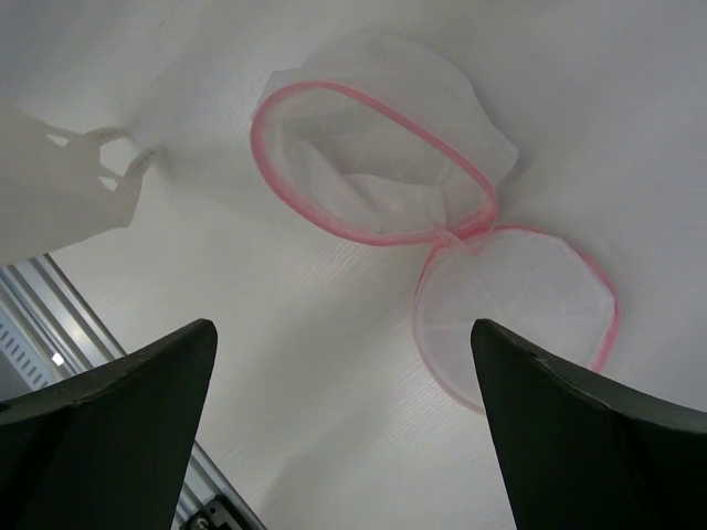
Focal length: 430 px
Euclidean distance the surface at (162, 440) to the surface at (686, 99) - 0.401 meters.
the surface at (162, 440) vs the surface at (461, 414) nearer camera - The surface at (162, 440).
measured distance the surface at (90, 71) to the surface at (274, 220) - 0.256 meters.
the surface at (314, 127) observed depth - 0.390 meters.
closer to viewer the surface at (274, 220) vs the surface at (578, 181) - The surface at (578, 181).
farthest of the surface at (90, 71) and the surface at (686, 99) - The surface at (90, 71).
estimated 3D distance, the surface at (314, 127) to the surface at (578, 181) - 0.227 meters.
